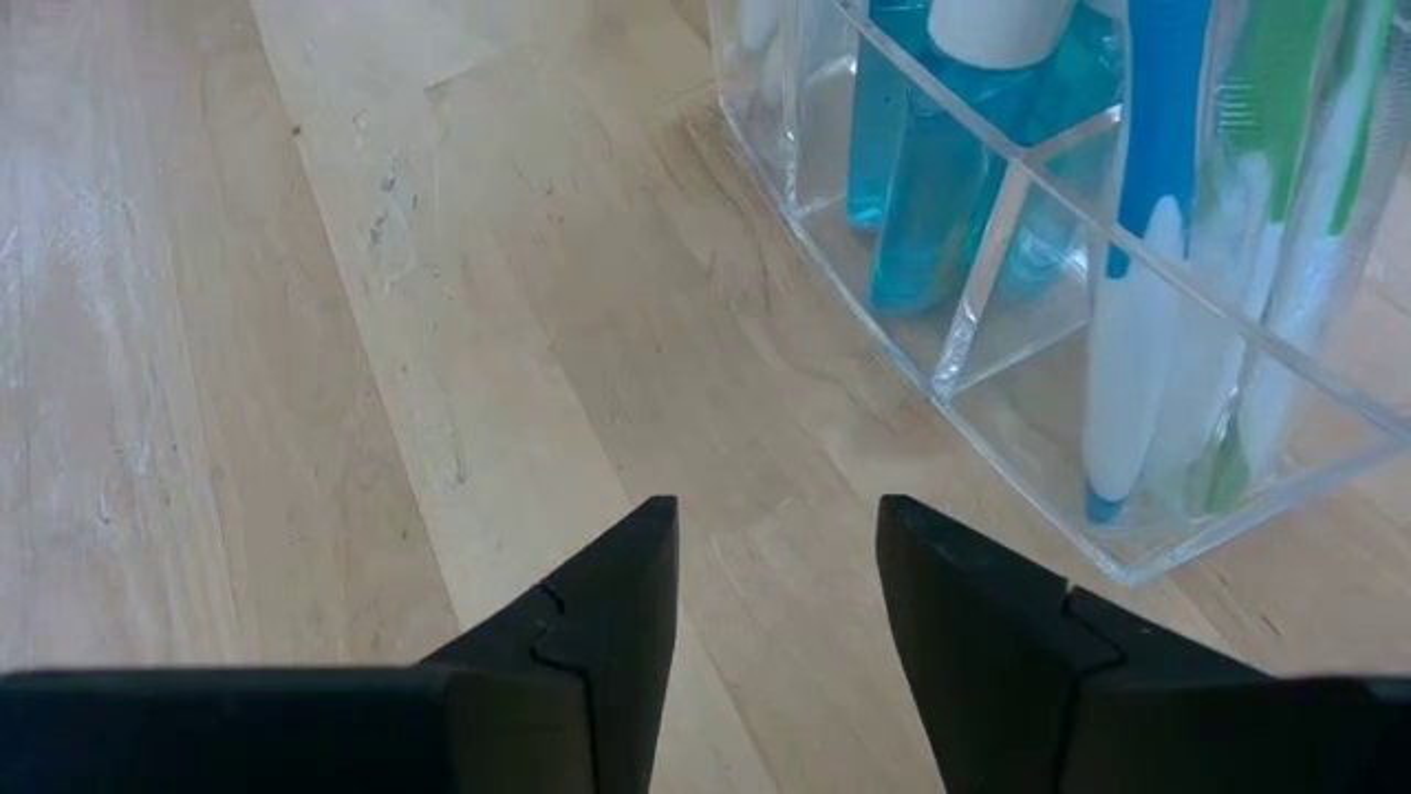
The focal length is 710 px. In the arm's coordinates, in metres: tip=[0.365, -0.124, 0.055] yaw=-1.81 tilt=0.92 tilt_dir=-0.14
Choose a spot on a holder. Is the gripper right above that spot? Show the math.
Holder: pixel (1235, 497)
Spot straight below the gripper: (790, 615)
Gap right in the picture ≈ 0.096 m
Gap up in the picture ≈ 0.020 m
Picture right, in the arm's axes = (cos(yaw), sin(yaw)) = (cos(-1.81), sin(-1.81)) = (-0.237, -0.972)
Picture up, in the arm's axes = (-sin(yaw), cos(yaw)) = (0.972, -0.237)
Move = gap right × picture right + gap up × picture up = 0.096 × (-0.237, -0.972) + 0.020 × (0.972, -0.237) = (-0.003, -0.098) m
Goal = tip + move = (0.365, -0.124) + (-0.003, -0.098) = (0.362, -0.222) m
Length of the move = √((-0.003)² + (-0.098)²) = 0.098 m
Lined up (within 0.02 m)? 0.098 ≥ 0.02, so no
